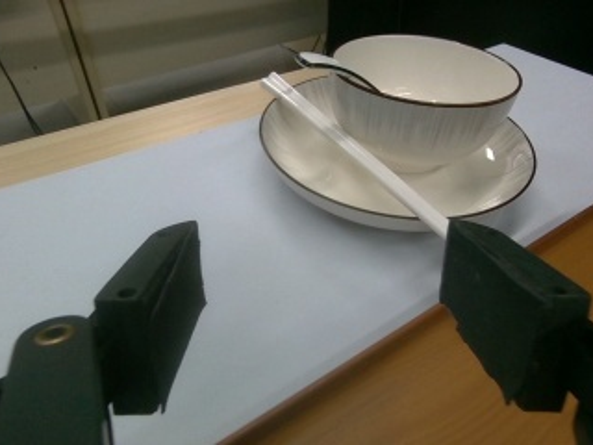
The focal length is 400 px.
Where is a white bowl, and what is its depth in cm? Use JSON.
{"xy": [449, 86], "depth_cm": 28.3}
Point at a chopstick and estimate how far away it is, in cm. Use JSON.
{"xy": [273, 82], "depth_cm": 29.8}
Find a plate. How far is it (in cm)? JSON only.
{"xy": [469, 188], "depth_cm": 26.3}
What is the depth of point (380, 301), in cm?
20.7
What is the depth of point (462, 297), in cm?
8.7
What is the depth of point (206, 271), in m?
0.219
